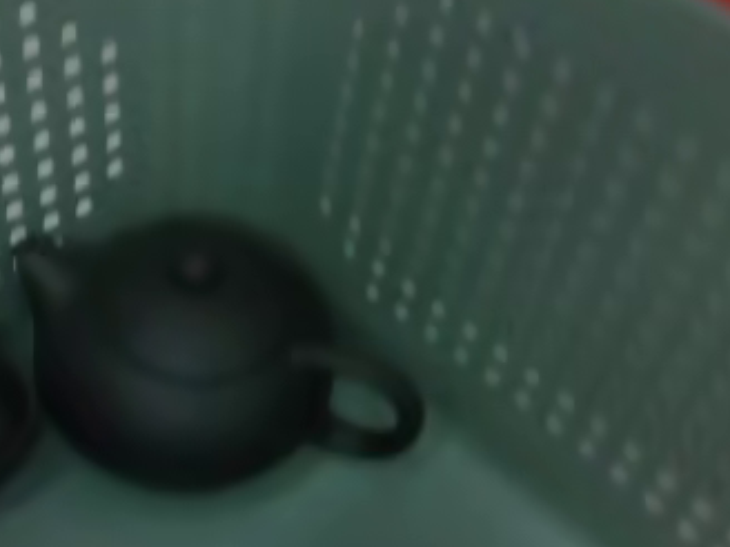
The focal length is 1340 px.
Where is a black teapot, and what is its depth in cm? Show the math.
Position in the image: (190, 363)
Opposite edges: (200, 219), (243, 476)
Span in the image = √((243 - 200)² + (476 - 219)²) = 261 px
Actual span ≈ 6.9 cm
Distance = focal length · actual span / span in the image = 1340 · 6.9 / 261 = 35.4 cm
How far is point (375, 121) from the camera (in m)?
0.320
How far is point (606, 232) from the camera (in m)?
0.284
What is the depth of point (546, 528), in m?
0.361
